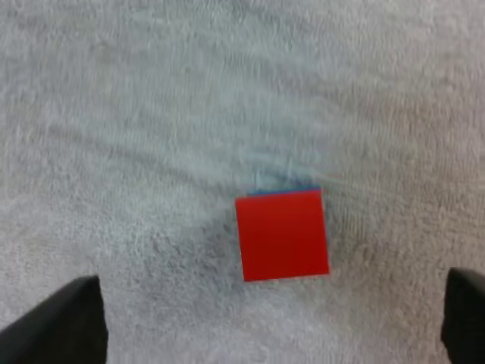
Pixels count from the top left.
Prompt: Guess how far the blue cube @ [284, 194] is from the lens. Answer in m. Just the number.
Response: 0.238

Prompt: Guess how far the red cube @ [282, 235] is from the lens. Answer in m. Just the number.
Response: 0.237

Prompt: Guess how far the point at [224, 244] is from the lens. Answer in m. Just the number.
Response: 0.281

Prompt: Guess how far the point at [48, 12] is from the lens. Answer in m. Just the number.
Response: 0.281

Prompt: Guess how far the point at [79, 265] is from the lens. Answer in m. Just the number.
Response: 0.285

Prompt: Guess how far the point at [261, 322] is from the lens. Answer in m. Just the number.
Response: 0.281

